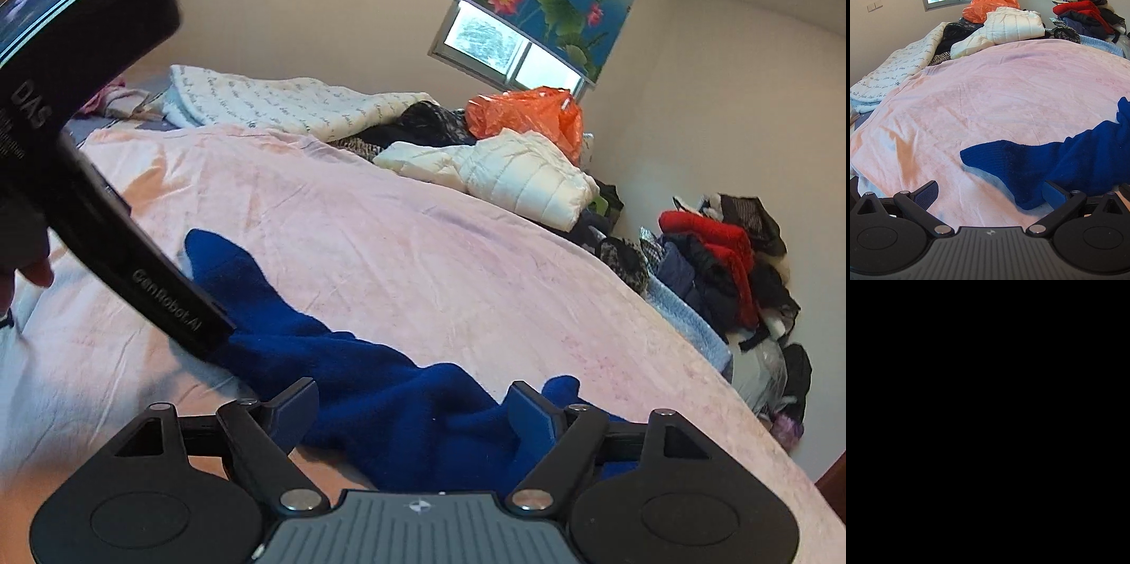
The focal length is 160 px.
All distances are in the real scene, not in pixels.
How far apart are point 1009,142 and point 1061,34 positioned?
2.530 feet

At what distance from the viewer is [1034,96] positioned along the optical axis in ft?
0.960

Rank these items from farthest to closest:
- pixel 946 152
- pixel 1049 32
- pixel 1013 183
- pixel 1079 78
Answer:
1. pixel 1049 32
2. pixel 1079 78
3. pixel 946 152
4. pixel 1013 183

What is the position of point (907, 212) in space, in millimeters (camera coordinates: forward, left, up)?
(70, 43, -37)

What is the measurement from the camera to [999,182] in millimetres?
184

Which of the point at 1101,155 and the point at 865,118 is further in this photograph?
the point at 865,118

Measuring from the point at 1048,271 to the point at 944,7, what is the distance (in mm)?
2306

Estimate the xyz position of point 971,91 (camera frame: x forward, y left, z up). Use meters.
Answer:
(0.332, 0.038, 0.104)

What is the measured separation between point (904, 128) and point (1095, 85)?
1.378 ft

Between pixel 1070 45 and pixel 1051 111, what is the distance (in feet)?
1.674

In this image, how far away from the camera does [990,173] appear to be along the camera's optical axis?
184mm

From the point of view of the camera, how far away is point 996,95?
0.306 m

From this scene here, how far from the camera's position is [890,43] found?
4.267ft

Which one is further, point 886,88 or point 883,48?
point 883,48

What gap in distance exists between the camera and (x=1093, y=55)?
1.540 feet

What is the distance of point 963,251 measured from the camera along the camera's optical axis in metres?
0.046

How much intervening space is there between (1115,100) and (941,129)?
1.172 feet

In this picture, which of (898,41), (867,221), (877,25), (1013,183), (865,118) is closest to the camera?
(867,221)

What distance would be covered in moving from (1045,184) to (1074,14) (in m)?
1.872

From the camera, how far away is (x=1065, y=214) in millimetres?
68

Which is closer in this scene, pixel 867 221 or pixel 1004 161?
pixel 867 221

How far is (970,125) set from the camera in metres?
0.257

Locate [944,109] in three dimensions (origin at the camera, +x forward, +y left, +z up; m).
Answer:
(0.293, 0.085, 0.058)
